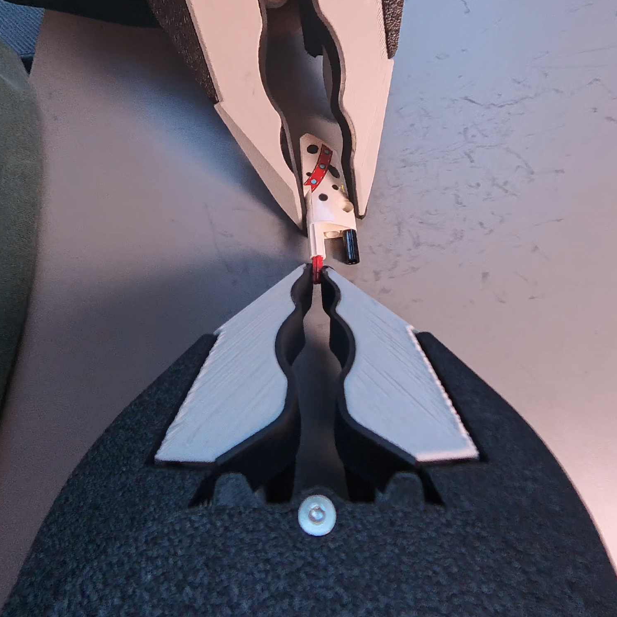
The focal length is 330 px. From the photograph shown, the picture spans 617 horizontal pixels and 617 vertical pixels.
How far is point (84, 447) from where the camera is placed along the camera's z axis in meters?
0.151

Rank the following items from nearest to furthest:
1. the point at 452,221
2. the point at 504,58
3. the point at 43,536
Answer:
1. the point at 43,536
2. the point at 452,221
3. the point at 504,58

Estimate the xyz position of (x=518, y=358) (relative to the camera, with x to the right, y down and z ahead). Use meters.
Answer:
(0.094, 0.022, 0.145)

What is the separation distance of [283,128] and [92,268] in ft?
0.391

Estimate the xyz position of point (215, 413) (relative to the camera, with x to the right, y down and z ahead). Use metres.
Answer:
(-0.020, 0.023, 0.073)

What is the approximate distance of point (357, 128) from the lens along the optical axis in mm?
139

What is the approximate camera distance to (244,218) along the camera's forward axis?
17.4cm

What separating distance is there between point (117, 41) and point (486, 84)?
0.753 feet

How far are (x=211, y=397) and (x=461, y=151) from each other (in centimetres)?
17.7

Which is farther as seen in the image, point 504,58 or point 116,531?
point 504,58

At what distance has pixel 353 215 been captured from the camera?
0.521 ft

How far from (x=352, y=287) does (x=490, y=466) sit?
70 millimetres

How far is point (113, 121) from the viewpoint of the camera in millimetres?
197

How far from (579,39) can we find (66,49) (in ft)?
1.034

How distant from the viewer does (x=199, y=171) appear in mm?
184

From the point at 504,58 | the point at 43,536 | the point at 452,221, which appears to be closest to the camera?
the point at 43,536

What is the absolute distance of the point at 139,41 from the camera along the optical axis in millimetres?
212

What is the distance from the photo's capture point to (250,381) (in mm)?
81

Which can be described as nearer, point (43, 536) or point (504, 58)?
point (43, 536)

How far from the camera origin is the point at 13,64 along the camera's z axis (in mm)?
206

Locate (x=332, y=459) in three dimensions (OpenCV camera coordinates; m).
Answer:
(0.010, 0.063, 0.142)

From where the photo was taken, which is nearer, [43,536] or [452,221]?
[43,536]
